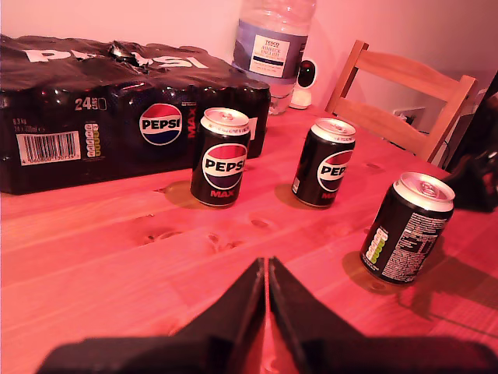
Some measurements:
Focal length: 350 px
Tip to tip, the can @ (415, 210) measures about 121 mm.
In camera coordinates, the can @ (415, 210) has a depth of 340 mm.
